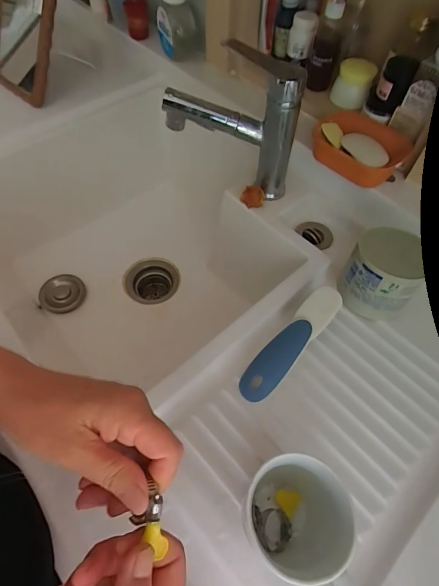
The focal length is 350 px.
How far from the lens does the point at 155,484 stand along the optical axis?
0.213 meters

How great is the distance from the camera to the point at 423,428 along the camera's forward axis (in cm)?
38.0

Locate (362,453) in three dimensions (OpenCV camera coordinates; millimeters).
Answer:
(152, 171, 368)

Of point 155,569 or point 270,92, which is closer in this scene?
point 155,569

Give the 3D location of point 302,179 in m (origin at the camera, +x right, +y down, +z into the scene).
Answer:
(0.133, -0.182, 0.553)

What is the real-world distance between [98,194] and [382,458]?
668 mm

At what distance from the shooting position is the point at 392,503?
13.38 inches

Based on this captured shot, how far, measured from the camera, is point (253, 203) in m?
0.525

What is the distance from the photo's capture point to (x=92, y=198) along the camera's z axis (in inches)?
28.29

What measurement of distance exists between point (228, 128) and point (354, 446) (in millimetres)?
423

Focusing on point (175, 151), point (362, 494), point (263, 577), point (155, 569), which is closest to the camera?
point (155, 569)

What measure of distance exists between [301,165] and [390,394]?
0.363 m

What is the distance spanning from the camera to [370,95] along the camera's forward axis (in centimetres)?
52.6

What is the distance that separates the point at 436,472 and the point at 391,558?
0.095m

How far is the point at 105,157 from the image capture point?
66.9 centimetres

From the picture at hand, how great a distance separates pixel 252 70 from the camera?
630 millimetres

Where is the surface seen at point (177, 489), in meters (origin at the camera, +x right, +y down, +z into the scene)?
(-0.041, 0.193, 0.340)

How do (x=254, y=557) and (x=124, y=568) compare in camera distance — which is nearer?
(x=124, y=568)

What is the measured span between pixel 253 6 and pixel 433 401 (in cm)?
65.2

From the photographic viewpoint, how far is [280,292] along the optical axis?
455 millimetres

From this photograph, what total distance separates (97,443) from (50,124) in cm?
62.2

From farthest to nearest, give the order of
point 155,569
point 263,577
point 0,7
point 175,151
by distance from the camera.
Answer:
1. point 0,7
2. point 175,151
3. point 263,577
4. point 155,569
